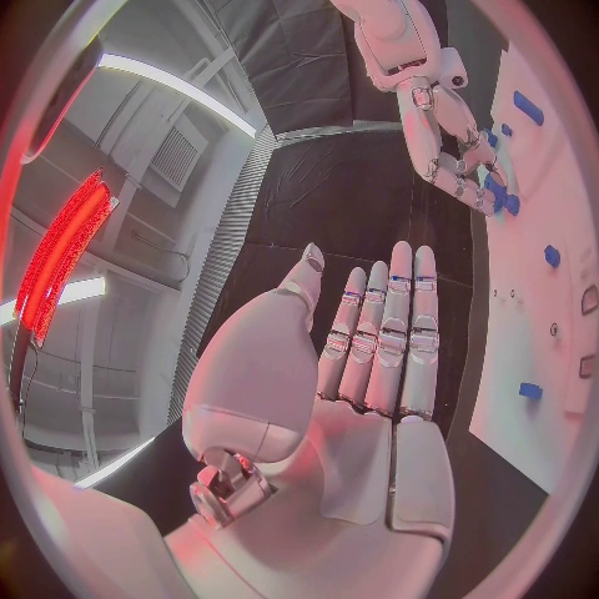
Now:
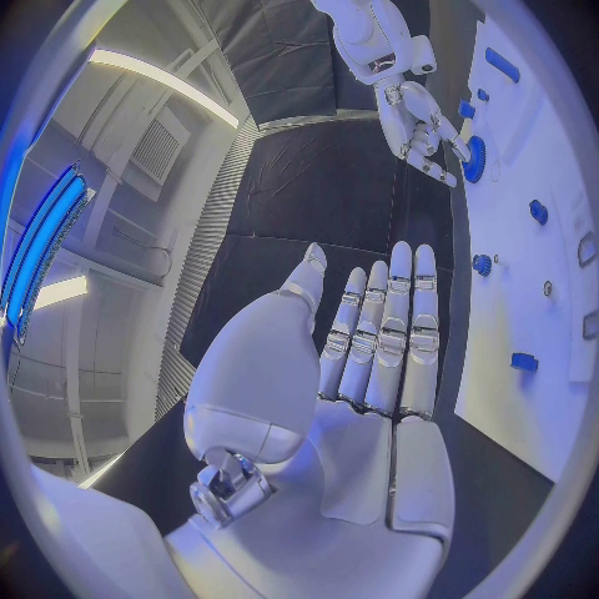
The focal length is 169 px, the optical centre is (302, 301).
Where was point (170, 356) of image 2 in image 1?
[186, 358]
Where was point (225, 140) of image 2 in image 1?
[242, 149]
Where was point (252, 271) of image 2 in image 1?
[271, 281]
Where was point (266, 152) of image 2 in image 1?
[284, 163]
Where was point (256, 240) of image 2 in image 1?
[274, 250]
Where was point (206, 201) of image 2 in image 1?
[225, 209]
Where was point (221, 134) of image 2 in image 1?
[238, 143]
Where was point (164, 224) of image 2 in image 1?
[182, 229]
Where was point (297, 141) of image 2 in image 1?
[315, 152]
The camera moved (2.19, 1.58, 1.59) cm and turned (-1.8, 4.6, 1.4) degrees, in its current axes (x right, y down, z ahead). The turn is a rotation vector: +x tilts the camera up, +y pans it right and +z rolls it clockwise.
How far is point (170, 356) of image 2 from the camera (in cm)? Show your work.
Same point in image 1: (186, 358)
Lens distortion: too large to triangulate
Depth ≈ 112.1 cm
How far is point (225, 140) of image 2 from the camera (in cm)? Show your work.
Same point in image 1: (242, 149)
Lens distortion: too large to triangulate
Depth ≈ 136.1 cm
